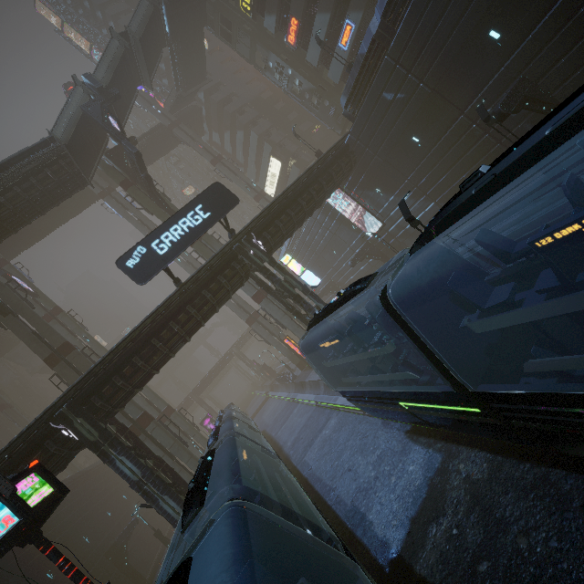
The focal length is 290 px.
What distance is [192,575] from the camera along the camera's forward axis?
15.6 feet

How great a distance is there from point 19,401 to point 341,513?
86.2 metres

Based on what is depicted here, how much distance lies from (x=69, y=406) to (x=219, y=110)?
168 ft

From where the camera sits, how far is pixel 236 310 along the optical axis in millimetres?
39250

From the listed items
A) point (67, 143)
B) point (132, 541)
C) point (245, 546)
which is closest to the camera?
point (245, 546)

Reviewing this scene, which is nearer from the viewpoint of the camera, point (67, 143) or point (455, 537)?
point (455, 537)

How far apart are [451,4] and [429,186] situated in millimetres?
10444

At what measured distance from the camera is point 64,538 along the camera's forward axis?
26.5 metres

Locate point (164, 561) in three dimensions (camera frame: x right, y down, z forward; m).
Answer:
(-12.29, 26.03, 28.19)

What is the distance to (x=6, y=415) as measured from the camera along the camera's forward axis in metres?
44.2

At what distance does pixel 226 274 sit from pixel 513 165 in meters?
16.9

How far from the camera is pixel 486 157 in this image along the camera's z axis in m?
18.7

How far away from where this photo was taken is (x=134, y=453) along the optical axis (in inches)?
632

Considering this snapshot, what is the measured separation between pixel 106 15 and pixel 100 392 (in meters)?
67.1

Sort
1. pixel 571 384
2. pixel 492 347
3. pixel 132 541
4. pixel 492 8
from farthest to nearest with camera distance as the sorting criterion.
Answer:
1. pixel 132 541
2. pixel 492 8
3. pixel 492 347
4. pixel 571 384

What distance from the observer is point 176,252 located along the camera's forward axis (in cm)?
1625

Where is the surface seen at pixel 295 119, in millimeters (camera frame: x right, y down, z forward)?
(556, -30091, 50812)

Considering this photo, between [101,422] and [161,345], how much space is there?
5.41m

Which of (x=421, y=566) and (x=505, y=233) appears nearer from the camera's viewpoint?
(x=421, y=566)

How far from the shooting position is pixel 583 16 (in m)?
12.5

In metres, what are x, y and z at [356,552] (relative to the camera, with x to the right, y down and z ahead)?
(2.26, 9.15, 10.26)

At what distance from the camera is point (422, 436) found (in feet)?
38.3

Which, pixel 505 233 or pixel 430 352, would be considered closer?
pixel 430 352
